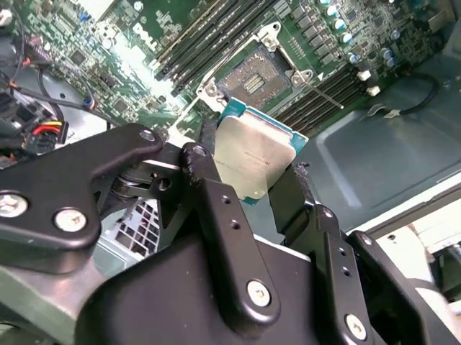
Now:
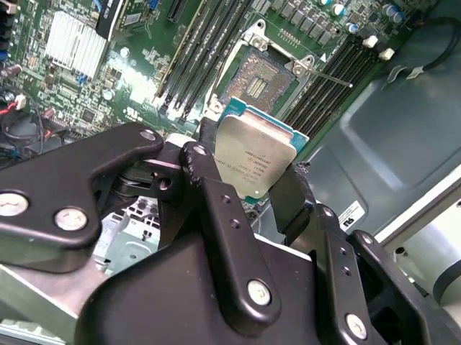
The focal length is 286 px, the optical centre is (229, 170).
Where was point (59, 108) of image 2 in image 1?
[48, 39]
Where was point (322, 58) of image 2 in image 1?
[319, 76]
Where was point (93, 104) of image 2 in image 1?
[87, 47]
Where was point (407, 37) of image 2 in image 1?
[392, 81]
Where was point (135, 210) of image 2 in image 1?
hidden
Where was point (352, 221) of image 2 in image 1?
hidden
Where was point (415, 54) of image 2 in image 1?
[395, 99]
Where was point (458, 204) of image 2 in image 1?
[388, 237]
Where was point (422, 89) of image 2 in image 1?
[394, 130]
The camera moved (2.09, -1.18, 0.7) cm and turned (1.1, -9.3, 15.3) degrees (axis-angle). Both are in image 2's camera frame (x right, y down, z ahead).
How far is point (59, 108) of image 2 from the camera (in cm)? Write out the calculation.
Same point in image 1: (48, 39)
Lens distortion: small
Without the rotation = (48, 39) rotated by (-1.1, 9.3, -15.3) degrees = (84, 98)
Shift in x = 84 - 59 = 25 px
Pixels from centre = 84 - 229 = -145 px
Depth = (focal length * move right - pixels from centre * move ahead) / shift = (286 * 2.09 - (-145) * 0.7) / 25 = (597.74 - (-101.5)) / 25 = 699.24 / 25 = 28.0 cm
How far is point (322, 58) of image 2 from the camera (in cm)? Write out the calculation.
Same point in image 1: (319, 76)
Lens distortion: small
Without the rotation = (319, 76) rotated by (-1.1, 9.3, -15.3) degrees = (342, 49)
Shift in x = 342 - 322 = 20 px
Pixels from centre = 342 - 229 = 113 px
Depth = (focal length * move right - pixels from centre * move ahead) / shift = (286 * 2.09 - 113 * 0.7) / 20 = (597.74 - 79.1) / 20 = 518.64 / 20 = 25.9 cm
